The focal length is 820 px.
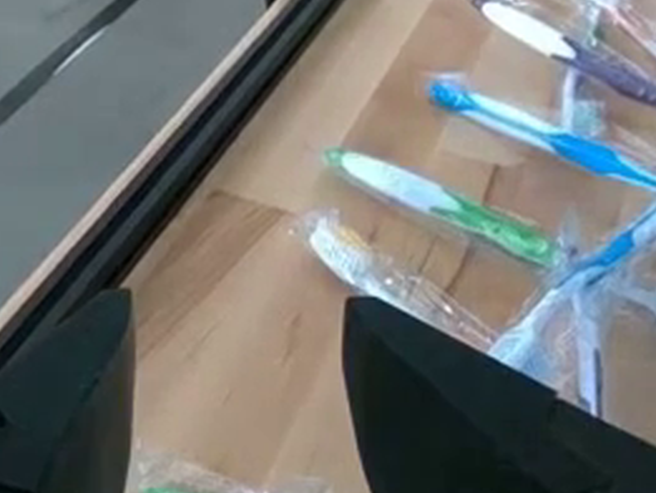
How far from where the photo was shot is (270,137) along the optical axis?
43.1 cm

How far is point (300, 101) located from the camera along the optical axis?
17.85 inches

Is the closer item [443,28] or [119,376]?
[119,376]

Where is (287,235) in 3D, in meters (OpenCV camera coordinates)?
(-0.020, -0.005, 0.377)

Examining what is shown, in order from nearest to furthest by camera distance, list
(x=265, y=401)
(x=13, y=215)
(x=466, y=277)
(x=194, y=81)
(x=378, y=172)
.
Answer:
(x=265, y=401), (x=466, y=277), (x=378, y=172), (x=13, y=215), (x=194, y=81)

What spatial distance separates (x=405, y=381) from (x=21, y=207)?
167.5cm

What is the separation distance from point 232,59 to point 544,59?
173 millimetres

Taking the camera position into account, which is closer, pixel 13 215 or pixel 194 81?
pixel 13 215

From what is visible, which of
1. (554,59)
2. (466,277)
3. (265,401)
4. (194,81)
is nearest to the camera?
(265,401)

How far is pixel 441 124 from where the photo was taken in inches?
17.20

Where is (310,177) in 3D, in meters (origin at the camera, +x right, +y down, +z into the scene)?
(-0.010, -0.034, 0.407)

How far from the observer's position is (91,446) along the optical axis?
0.244 ft

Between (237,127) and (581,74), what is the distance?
0.185m

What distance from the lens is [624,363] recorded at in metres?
0.330

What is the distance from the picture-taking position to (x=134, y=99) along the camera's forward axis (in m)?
1.902

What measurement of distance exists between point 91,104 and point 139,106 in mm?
124

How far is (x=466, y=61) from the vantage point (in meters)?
0.478

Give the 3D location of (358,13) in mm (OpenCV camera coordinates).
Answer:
(18, -148, 522)

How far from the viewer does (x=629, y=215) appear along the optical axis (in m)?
0.389

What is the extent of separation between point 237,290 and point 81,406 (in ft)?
0.925

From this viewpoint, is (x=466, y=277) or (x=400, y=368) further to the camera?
(x=466, y=277)

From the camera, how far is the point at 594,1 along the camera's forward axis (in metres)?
0.507

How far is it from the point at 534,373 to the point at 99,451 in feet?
0.766
